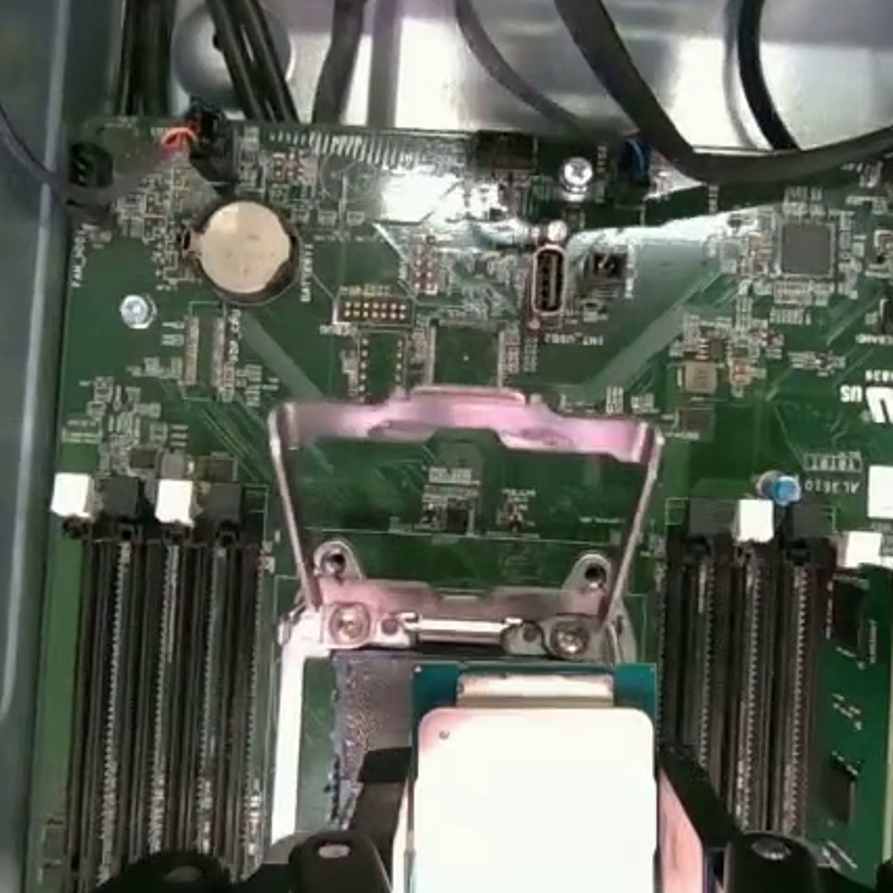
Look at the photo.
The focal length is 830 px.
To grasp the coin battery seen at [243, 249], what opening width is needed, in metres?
Somewhere near 0.023 m.

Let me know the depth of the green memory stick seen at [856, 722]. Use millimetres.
The camera is 158 mm from the green memory stick seen at [856, 722].

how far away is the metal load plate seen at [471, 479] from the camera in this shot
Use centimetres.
Its depth is about 18.1 cm.

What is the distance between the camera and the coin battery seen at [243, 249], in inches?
6.9 in from the camera.

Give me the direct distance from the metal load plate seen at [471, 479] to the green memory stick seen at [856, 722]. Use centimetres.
Roughly 9.0 cm.

